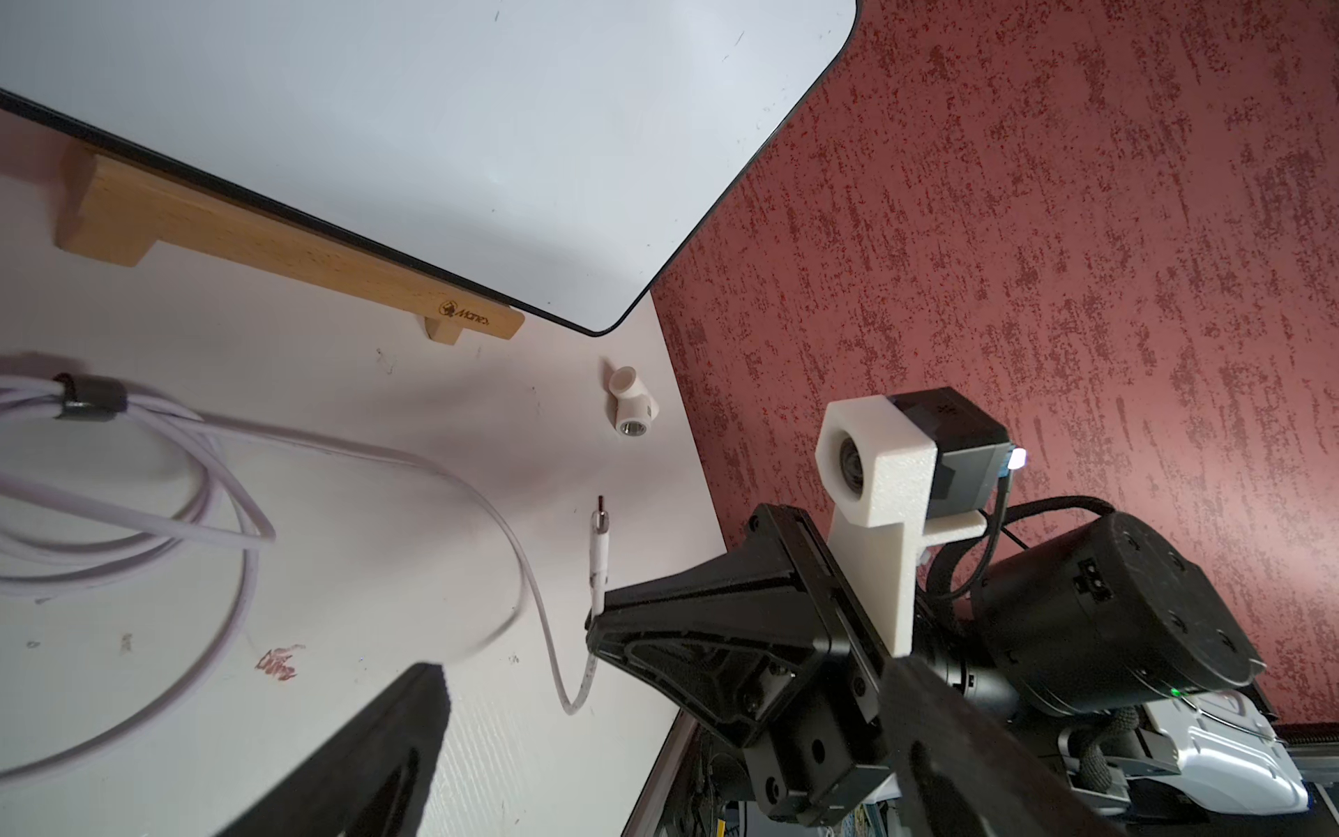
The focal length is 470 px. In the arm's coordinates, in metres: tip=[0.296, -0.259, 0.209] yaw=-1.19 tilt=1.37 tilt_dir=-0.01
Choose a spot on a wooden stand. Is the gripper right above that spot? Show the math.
Wooden stand: at (127, 207)
Where the gripper would land: (180, 736)
Offset right in the picture: about -0.104 m
Offset up in the picture: about 0.127 m
Picture right, in the arm's axes = (cos(yaw), sin(yaw)) = (cos(-1.19), sin(-1.19)) = (0.372, -0.928)
Picture up, in the arm's axes = (-sin(yaw), cos(yaw)) = (0.928, 0.372)
Move = offset right * picture right + offset up * picture up = -0.104 * (0.372, -0.928) + 0.127 * (0.928, 0.372) = (0.079, 0.144) m
Goal = tip + move = (0.296, -0.259) + (0.079, 0.144) = (0.375, -0.115) m
Length of the move = sqrt(0.079^2 + 0.144^2) = 0.164 m
Lined up (within 0.02 m)? 0.164 >= 0.02, so no
